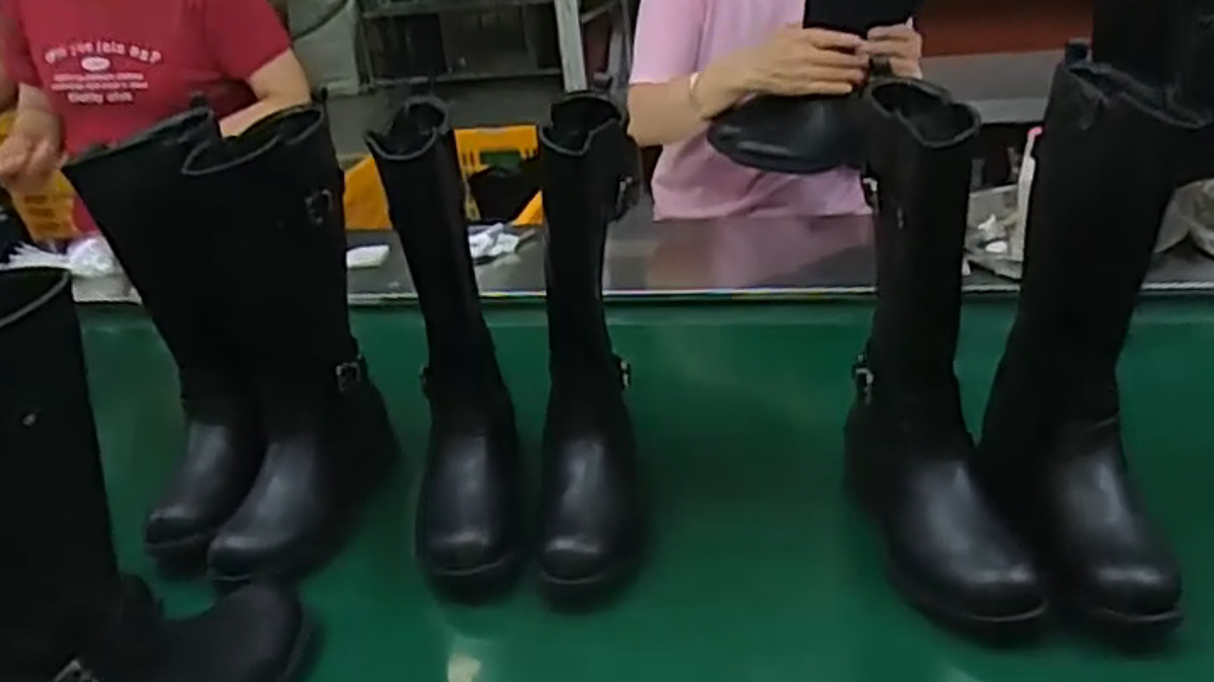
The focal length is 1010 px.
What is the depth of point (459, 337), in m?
0.744
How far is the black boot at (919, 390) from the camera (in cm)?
68.5
